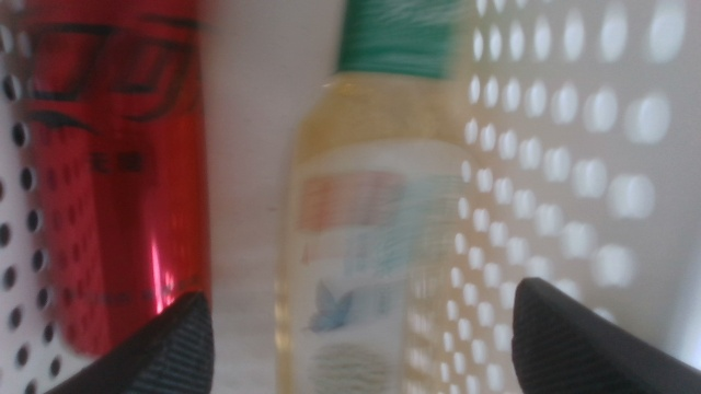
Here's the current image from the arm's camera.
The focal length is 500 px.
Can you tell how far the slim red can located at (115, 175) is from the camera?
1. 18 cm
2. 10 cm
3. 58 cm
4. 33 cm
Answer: 1
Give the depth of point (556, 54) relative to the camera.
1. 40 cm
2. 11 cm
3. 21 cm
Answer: 3
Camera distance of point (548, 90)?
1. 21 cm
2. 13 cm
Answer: 1
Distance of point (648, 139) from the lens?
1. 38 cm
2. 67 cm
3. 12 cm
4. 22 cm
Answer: 4
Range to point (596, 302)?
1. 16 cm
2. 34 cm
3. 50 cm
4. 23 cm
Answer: 4
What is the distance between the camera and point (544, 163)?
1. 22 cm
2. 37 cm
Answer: 1
